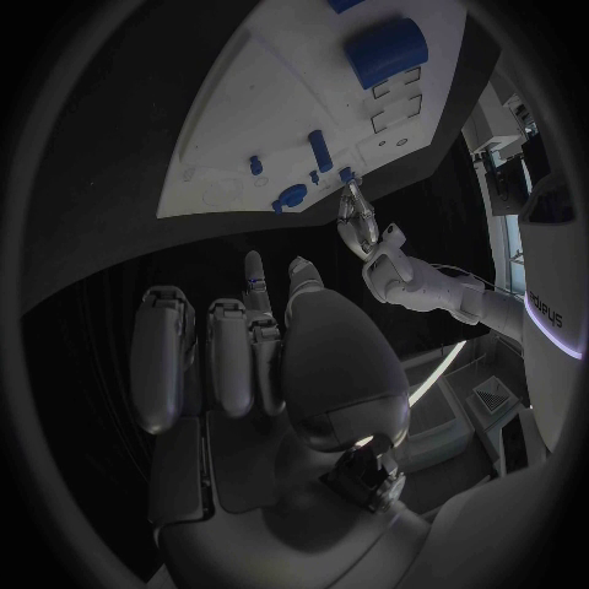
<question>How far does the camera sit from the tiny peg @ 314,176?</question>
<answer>26.5cm.</answer>
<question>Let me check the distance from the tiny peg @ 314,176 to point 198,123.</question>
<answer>22.0cm.</answer>
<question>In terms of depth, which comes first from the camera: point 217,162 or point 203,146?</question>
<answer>Point 203,146.</answer>
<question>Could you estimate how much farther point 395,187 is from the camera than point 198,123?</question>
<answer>47.6cm.</answer>
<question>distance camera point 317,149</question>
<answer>15.3cm.</answer>
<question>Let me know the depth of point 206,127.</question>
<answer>9.3cm.</answer>
